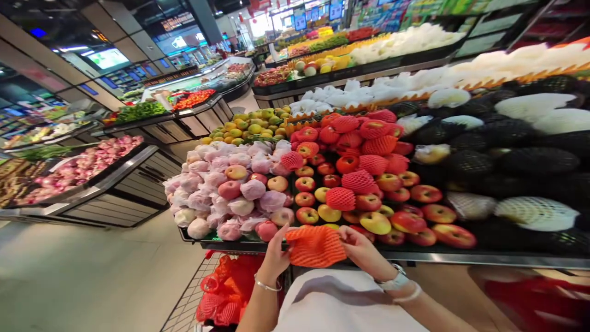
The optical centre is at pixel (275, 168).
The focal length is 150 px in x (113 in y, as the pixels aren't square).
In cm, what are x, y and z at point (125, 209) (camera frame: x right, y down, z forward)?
(-180.9, 66.2, 175.0)

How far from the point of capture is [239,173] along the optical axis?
1.905ft

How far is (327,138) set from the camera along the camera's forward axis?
0.59 metres

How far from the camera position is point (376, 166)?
44.2 centimetres

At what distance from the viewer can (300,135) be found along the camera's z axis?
2.029 ft

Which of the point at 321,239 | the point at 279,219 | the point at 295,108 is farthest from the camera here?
the point at 295,108

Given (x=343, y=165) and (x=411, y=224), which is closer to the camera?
(x=411, y=224)

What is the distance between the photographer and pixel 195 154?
0.79 m

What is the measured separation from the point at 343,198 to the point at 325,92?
96.5cm

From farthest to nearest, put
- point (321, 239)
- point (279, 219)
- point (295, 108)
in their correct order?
1. point (295, 108)
2. point (279, 219)
3. point (321, 239)

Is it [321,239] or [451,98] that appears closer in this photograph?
[321,239]

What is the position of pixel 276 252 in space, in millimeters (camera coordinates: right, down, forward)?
(3, 226, 293)

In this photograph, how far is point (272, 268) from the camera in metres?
0.29

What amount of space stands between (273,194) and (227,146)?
1.574 ft

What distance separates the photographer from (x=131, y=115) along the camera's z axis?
310.6 centimetres

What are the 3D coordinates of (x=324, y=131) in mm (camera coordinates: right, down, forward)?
(199, -200, 592)

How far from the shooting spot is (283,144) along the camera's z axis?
65.0 cm

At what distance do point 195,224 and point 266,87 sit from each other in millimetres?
2567

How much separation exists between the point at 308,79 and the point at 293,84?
22.9 centimetres

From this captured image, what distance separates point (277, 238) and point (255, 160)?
0.43 meters

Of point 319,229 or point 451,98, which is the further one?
point 451,98

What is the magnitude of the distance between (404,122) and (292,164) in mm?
431

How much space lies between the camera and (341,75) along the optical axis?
194.3 cm
